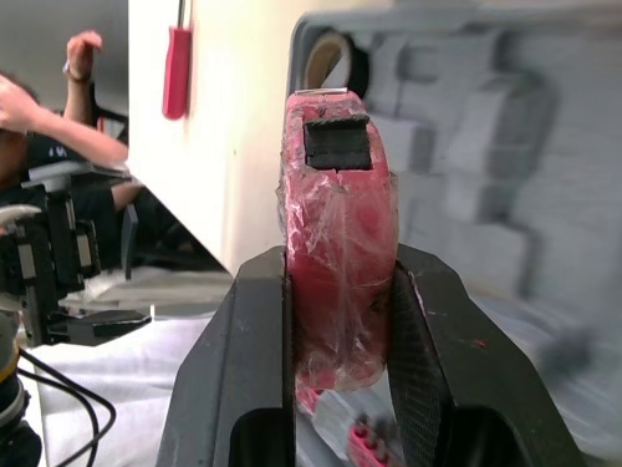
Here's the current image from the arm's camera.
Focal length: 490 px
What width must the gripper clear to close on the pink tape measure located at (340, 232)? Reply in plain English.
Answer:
The span of the pink tape measure located at (340, 232) from edge to edge is 19 mm.
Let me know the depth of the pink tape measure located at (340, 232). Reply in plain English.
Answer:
In this image, the depth of the pink tape measure located at (340, 232) is roughly 80 mm.
